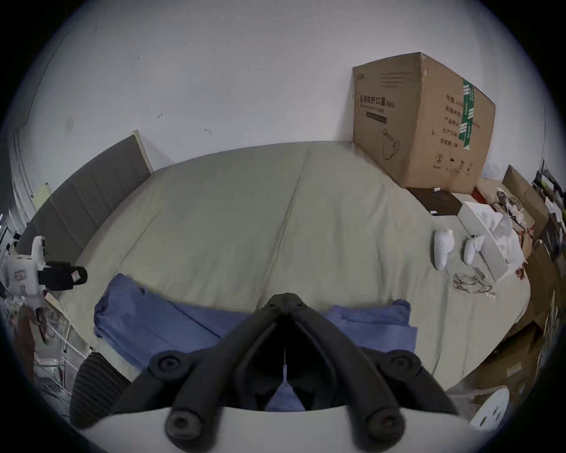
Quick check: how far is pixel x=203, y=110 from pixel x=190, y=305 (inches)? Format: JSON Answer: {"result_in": 42.2}
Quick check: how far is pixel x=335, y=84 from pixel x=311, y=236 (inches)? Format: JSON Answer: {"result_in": 37.3}
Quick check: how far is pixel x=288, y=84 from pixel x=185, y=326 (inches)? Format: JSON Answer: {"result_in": 44.2}
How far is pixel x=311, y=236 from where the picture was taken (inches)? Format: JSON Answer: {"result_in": 14.7}
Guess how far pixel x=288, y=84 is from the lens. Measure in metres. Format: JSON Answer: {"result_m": 0.727}
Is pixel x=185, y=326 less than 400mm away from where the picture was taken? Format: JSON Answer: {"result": true}
